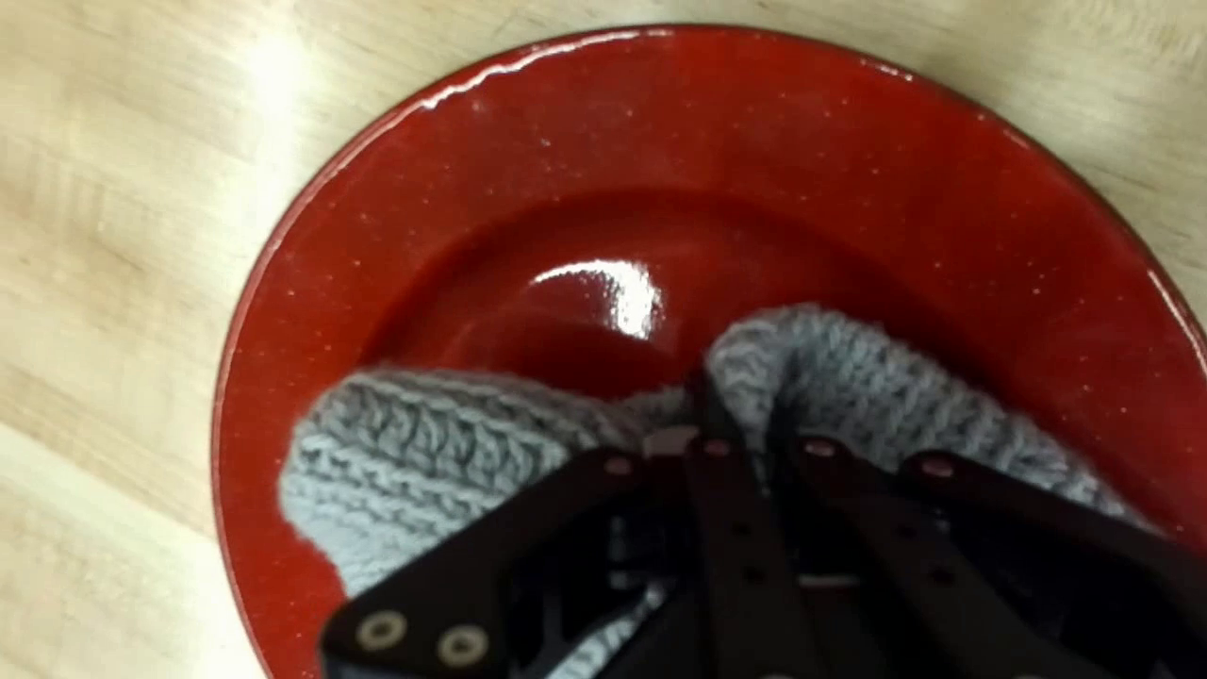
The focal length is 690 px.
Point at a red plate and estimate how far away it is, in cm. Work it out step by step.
Pixel: (660, 113)
Edges: (217, 389), (1150, 256)
Size in pixels = √((1150 − 217)² + (389 − 256)²) = 942 px
Physical size ≈ 23.6 cm
Depth = focal length × physical size ÷ size in pixels = 690 × 23.6 ÷ 942 = 17.3 cm
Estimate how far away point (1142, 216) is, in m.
0.154
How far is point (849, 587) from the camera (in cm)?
9.5
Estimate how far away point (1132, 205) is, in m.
0.154
